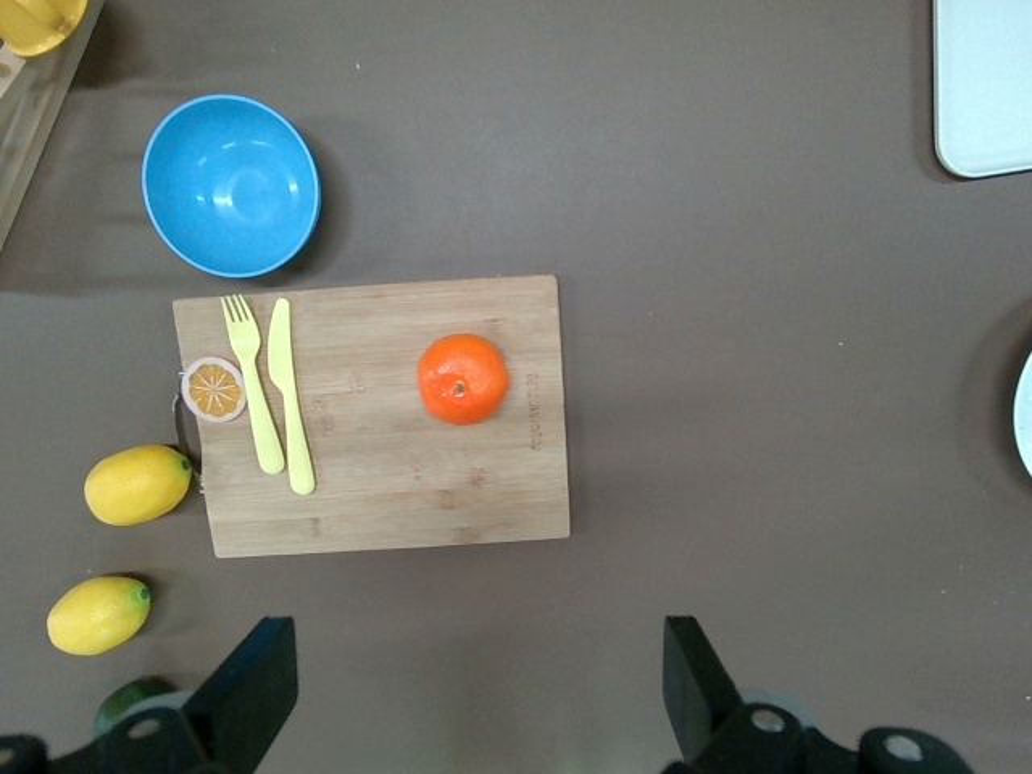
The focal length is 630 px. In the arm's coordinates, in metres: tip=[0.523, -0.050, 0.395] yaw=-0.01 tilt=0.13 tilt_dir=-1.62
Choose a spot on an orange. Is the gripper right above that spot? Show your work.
Orange: at (463, 374)
Where the gripper would land: (510, 374)
Error right in the picture: about -0.036 m
Error up in the picture: about 0.005 m
Picture right, in the arm's axes = (cos(yaw), sin(yaw)) = (cos(-0.01), sin(-0.01)) = (1.000, -0.010)
Picture up, in the arm's axes = (-sin(yaw), cos(yaw)) = (0.010, 1.000)
Move = error right * picture right + error up * picture up = -0.036 * (1.000, -0.010) + 0.005 * (0.010, 1.000) = (-0.036, 0.005) m
New position = tip + move = (0.523, -0.050) + (-0.036, 0.005) = (0.487, -0.045) m
Length of the move = sqrt((-0.036)^2 + 0.005^2) = 0.036 m
Lined up (within 0.02 m)? 0.036 >= 0.02, so no
